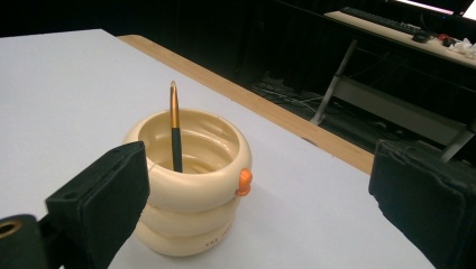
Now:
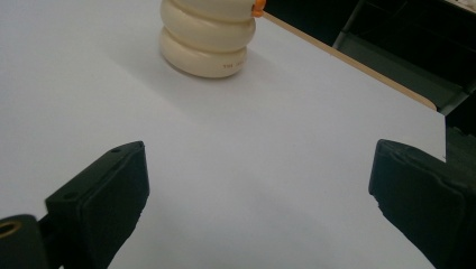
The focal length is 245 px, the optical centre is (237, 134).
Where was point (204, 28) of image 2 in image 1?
[177, 221]
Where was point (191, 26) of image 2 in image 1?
[160, 218]
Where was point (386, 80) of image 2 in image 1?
hidden
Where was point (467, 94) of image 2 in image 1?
[473, 133]
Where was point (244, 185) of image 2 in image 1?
out of view
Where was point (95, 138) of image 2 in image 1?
out of view
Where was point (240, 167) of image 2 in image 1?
out of view
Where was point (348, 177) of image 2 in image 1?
out of view
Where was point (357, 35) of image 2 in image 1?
[351, 77]
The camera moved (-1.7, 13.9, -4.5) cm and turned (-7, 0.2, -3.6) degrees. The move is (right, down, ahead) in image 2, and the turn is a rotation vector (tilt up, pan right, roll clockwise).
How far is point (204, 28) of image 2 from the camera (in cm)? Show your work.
Same point in image 1: (177, 221)
Lens distortion: small
Corrected for the turn = (177, 221) rotated by (7, -0.2, 3.6) degrees = (174, 185)
Disparity in y = 185 - 28 = 157 px
Pixels from centre = 185 - 134 = 51 px
Depth = (focal length * move down - pixels from centre * move ahead) / disparity = (245 * 13.9 - 51 * (-4.5)) / 157 = (3405.5 - (-229.5)) / 157 = 3635 / 157 = 23.2 cm
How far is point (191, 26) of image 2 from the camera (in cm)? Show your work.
Same point in image 1: (160, 218)
Lens distortion: small
Corrected for the turn = (160, 218) rotated by (7, -0.2, 3.6) degrees = (158, 181)
Disparity in y = 181 - 26 = 155 px
Pixels from centre = 181 - 134 = 47 px
Depth = (focal length * move down - pixels from centre * move ahead) / disparity = (245 * 13.9 - 47 * (-4.5)) / 155 = (3405.5 - (-211.5)) / 155 = 3617 / 155 = 23.3 cm
